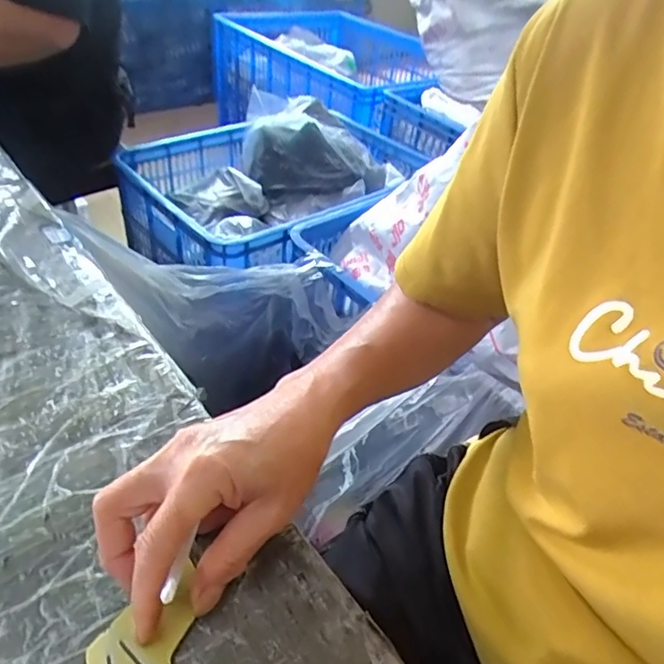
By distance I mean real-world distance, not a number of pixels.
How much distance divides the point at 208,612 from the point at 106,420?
5.57 inches

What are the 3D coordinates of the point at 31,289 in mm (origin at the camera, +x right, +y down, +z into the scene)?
(-243, -34, 434)

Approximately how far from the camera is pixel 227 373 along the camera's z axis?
89.0 centimetres

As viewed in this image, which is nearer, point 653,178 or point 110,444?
point 653,178

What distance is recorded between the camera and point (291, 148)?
1127mm

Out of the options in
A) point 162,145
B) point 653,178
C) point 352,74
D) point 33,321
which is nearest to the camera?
point 653,178

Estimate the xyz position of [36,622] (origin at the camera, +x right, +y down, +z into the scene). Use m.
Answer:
(-0.143, 0.140, 0.259)

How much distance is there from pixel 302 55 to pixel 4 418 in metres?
2.129

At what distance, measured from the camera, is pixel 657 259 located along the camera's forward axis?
0.200 m

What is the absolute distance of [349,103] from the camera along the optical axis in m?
1.690

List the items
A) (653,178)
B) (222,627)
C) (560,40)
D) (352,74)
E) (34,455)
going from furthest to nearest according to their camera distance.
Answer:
1. (352,74)
2. (34,455)
3. (222,627)
4. (560,40)
5. (653,178)

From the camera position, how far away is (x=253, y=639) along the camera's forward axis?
26.0 cm

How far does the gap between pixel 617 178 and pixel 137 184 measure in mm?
909

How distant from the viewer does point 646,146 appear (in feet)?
0.656

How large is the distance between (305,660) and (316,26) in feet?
8.426

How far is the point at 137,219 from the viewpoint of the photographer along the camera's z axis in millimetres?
1067

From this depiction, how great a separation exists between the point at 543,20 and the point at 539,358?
0.151 metres

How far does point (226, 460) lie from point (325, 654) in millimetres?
104

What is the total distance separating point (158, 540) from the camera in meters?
0.246

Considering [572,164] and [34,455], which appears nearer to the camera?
[572,164]

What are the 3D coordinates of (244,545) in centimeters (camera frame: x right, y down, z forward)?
(-4.3, 10.5, 26.5)

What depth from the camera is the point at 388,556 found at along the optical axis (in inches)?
14.95

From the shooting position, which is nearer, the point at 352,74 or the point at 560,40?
the point at 560,40
